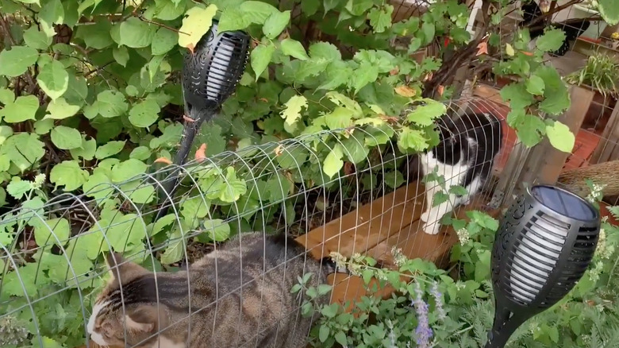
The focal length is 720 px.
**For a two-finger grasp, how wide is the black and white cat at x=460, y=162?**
15cm

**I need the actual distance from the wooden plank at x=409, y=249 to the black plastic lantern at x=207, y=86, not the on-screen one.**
65cm

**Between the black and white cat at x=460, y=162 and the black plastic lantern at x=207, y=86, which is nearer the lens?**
the black plastic lantern

